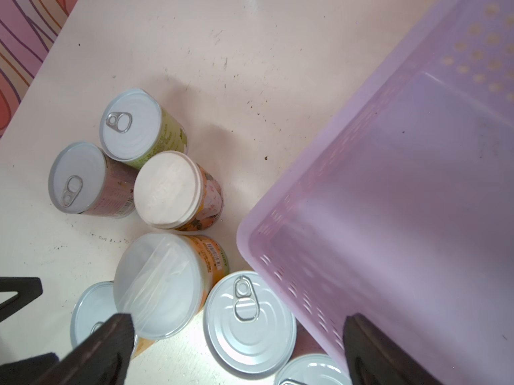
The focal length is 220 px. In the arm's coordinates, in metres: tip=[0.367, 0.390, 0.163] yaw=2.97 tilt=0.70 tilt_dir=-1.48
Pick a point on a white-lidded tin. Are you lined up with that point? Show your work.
White-lidded tin: pixel (249, 320)
Going straight down, the gripper lands at: (267, 291)
Gap right in the image ≈ -0.014 m
Gap up in the image ≈ -0.022 m
Image right, in the arm's axes = (cos(yaw), sin(yaw)) = (cos(2.97), sin(2.97)) = (-0.985, 0.171)
Image up, in the arm's axes = (-sin(yaw), cos(yaw)) = (-0.171, -0.985)
Move = gap right × image right + gap up × image up = -0.014 × (-0.985, 0.171) + (-0.022) × (-0.171, -0.985) = (0.018, 0.019) m
New position = tip + move = (0.367, 0.390) + (0.018, 0.019) = (0.385, 0.409) m
Length of the move = √(0.018² + 0.019²) = 0.026 m
Lined up (within 0.02 m)? 0.026 ≥ 0.02, so no
